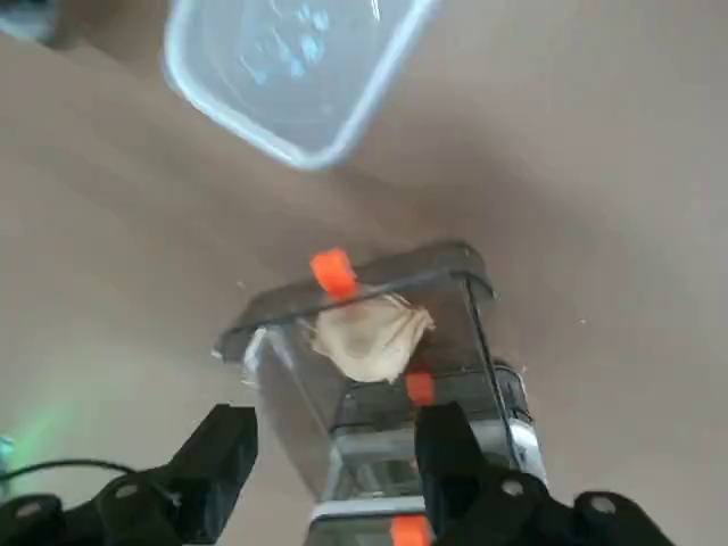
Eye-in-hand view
(1) which of the spot at pixel (49, 312) and the spot at pixel (585, 110) does the camera see from farther away
Solution: the spot at pixel (49, 312)
(2) Estimate depth: the spot at pixel (584, 31).
Solution: 206 millimeters
(3) what is distance of the spot at pixel (173, 323) to the camera
Solution: 329 millimeters
(4) What's the range from the camera to the spot at pixel (520, 251)?
Solution: 262 millimeters
